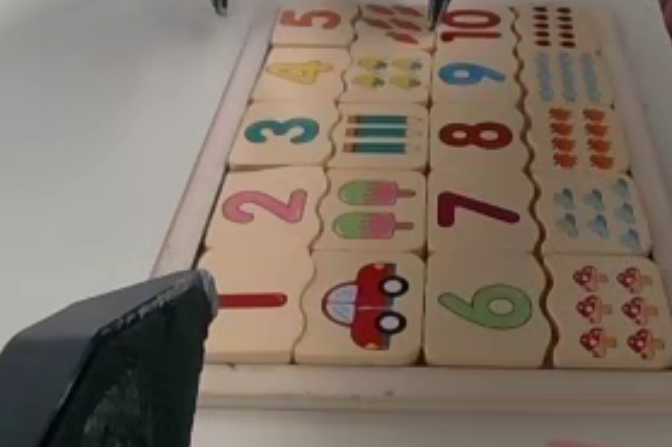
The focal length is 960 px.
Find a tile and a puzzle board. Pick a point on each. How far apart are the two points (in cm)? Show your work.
Tile: pixel (487, 320), depth ≈ 21.7 cm
Puzzle board: pixel (429, 213), depth ≈ 24.8 cm
Offset across the image ≈ 2.7 cm
Depth offset = 24.8 − 21.7 = 3.1 cm
Total distance = √(offset across the image² + depth offset²) = √(2.7² + 3.1²) = 4.1 cm
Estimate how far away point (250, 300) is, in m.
0.220
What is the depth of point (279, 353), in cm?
20.7
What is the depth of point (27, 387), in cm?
6.7
